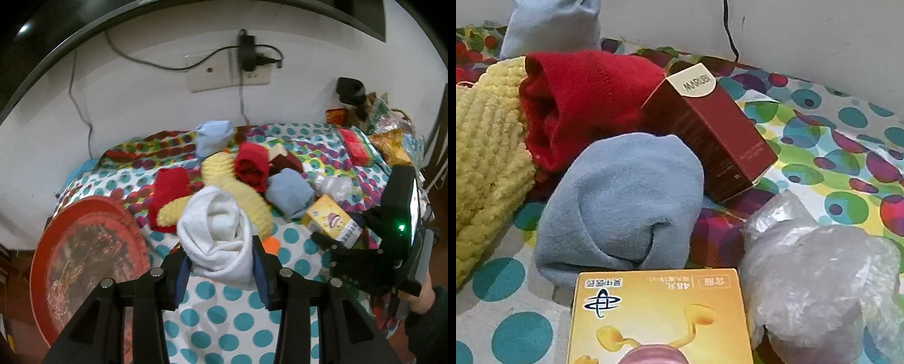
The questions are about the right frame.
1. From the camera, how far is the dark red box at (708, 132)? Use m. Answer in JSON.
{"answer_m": 0.171}
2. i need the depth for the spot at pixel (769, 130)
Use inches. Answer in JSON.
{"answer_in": 10.0}
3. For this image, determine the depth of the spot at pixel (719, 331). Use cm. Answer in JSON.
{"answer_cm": 9.9}
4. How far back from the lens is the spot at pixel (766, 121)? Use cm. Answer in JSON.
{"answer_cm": 25.8}
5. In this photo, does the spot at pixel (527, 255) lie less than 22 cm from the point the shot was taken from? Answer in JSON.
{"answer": true}
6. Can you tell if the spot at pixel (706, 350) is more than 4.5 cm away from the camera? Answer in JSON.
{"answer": true}
